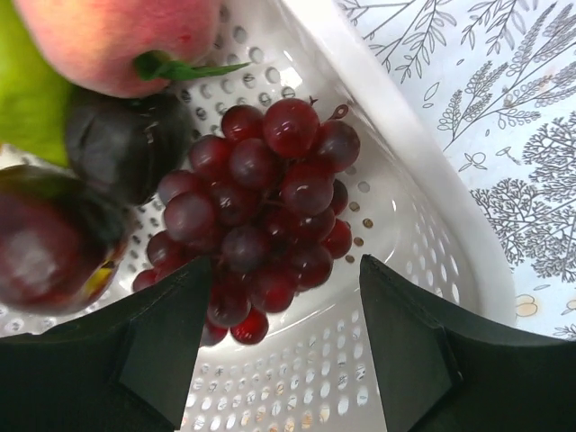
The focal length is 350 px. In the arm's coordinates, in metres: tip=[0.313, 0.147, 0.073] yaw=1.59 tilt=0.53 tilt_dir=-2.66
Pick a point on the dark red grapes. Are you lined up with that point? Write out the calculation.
Dark red grapes: pixel (262, 199)
Spot straight below the gripper: (285, 265)
Error right in the image: about -0.014 m
Error up in the image: about 0.023 m
Image right, in the arm's axes = (cos(yaw), sin(yaw)) = (cos(1.59), sin(1.59)) = (-0.019, 1.000)
Image up, in the arm's axes = (-sin(yaw), cos(yaw)) = (-1.000, -0.019)
Move = error right * image right + error up * image up = -0.014 * (-0.019, 1.000) + 0.023 * (-1.000, -0.019) = (-0.023, -0.014) m
Goal = tip + move = (0.313, 0.147) + (-0.023, -0.014) = (0.290, 0.133) m
Length of the move = sqrt((-0.023)^2 + (-0.014)^2) = 0.027 m
Lined up (within 0.02 m)? 0.027 >= 0.02, so no
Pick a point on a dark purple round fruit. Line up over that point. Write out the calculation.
Dark purple round fruit: pixel (127, 145)
Spot straight below the gripper: (285, 265)
Error right in the image: about -0.069 m
Error up in the image: about 0.047 m
Image right, in the arm's axes = (cos(yaw), sin(yaw)) = (cos(1.59), sin(1.59)) = (-0.019, 1.000)
Image up, in the arm's axes = (-sin(yaw), cos(yaw)) = (-1.000, -0.019)
Move = error right * image right + error up * image up = -0.069 * (-0.019, 1.000) + 0.047 * (-1.000, -0.019) = (-0.046, -0.070) m
Goal = tip + move = (0.313, 0.147) + (-0.046, -0.070) = (0.267, 0.077) m
Length of the move = sqrt((-0.046)^2 + (-0.070)^2) = 0.084 m
Already lined up (within 0.02 m)? 0.084 >= 0.02, so no
